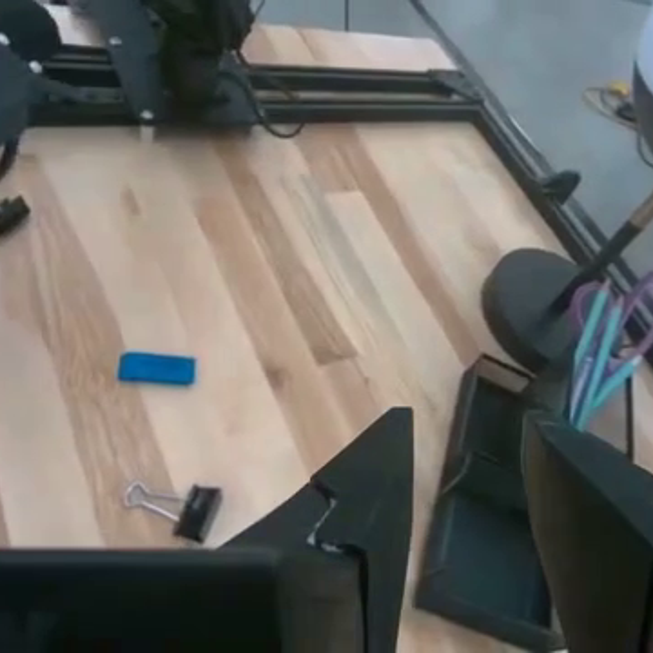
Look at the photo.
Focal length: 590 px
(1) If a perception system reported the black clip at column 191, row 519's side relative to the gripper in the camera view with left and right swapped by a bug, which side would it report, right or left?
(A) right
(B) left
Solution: A
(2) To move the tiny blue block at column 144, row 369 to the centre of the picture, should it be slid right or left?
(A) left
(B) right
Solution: B
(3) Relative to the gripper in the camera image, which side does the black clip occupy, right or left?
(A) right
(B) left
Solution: B
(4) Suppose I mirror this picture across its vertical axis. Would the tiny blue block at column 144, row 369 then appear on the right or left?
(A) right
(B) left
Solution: A
